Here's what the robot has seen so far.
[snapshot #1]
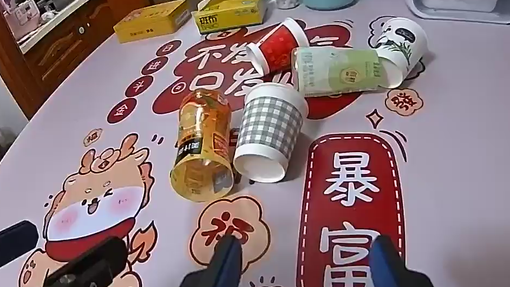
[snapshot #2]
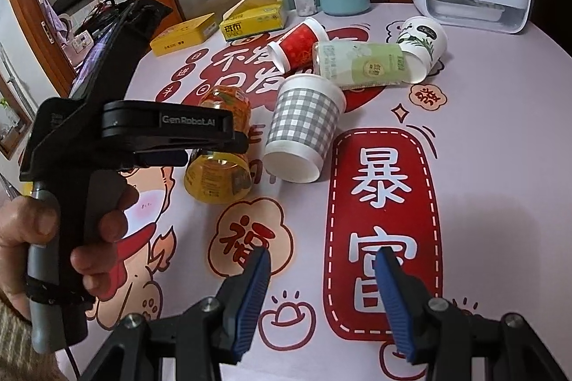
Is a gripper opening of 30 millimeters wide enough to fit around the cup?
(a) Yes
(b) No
(b)
